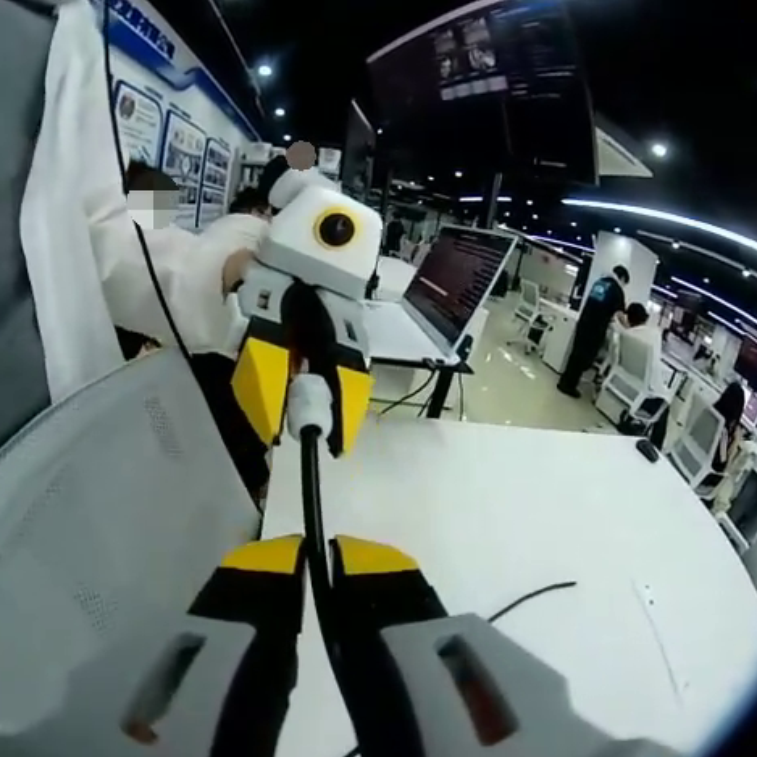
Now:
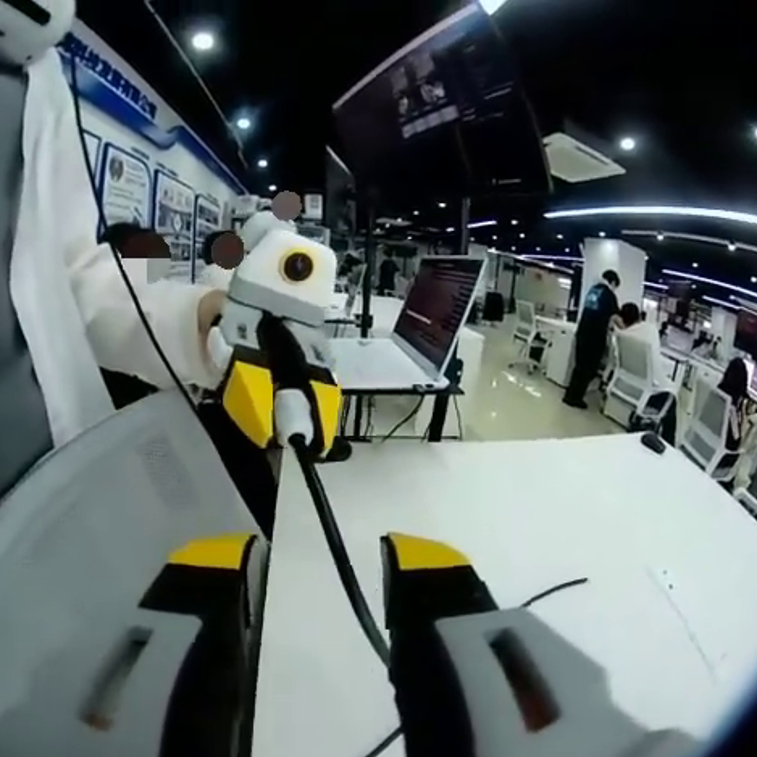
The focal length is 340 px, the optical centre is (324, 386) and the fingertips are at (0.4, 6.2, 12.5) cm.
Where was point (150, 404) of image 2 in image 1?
[152, 362]
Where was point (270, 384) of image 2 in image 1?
[286, 367]
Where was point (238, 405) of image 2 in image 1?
[244, 389]
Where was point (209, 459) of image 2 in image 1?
[204, 423]
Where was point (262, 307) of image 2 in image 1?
[292, 273]
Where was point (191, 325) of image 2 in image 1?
[214, 286]
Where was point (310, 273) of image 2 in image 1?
[351, 238]
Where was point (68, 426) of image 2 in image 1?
[69, 384]
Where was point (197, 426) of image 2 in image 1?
[197, 387]
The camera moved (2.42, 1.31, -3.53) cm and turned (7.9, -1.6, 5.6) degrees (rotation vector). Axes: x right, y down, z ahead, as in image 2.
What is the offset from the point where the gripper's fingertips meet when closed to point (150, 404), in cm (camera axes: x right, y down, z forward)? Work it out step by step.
In image 1: (152, 362)
Lens distortion: too large to triangulate
Depth by eye ~ 29.0 cm
Right of the camera ~ -16.3 cm
Down from the camera ~ 1.7 cm
Offset = (right, down, depth) - fingertips = (-16.3, 1.7, 29.0) - (0.4, 6.2, 12.5) = (-16.7, -4.5, 16.5) cm
Would the fingertips close on that exact spot? no
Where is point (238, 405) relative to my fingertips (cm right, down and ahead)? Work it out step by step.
In image 1: (244, 389)
Lens distortion: small
Corrected for the turn = (244, 389) rotated by (-7.9, 1.6, -5.6) degrees = (256, 443)
Parallax in y = 443 - 405 = 38 px
Pixels from centre = 443 - 386 = 57 px
Depth = (focal length * move down - pixels from centre * move ahead) / parallax = (340 * 1.31 - 57 * (-3.53)) / 38 = (445.4 - (-201.21)) / 38 = 646.61 / 38 = 17.0 cm
Right of the camera = (x - centre x) * depth / focal length = (238 - 324) * 17.0 / 340 = -4.3 cm
Down from the camera = (y - centre y) * depth / focal length = (405 - 386) * 17.0 / 340 = 0.9 cm
Offset = (right, down, depth) - fingertips = (-4.3, 0.9, 17.0) - (0.4, 6.2, 12.5) = (-4.7, -5.3, 4.5) cm
Would the fingertips close on that exact spot? no
